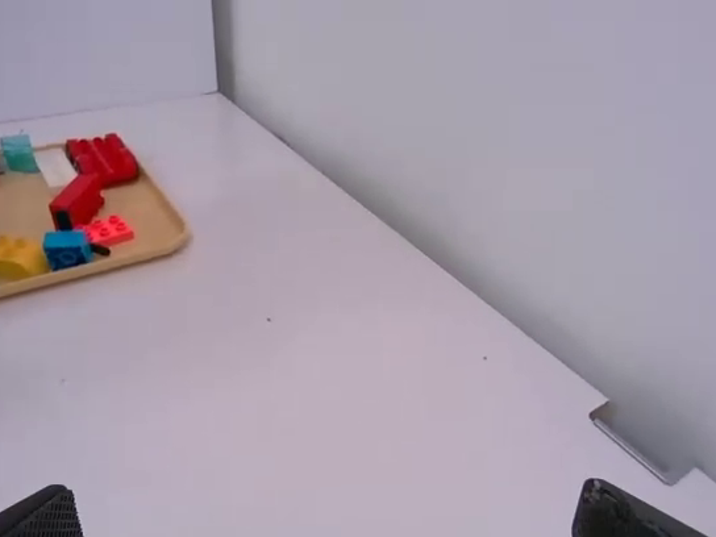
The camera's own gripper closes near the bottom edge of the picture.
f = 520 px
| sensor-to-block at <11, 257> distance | 42.7 centimeters |
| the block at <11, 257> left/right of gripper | Left |
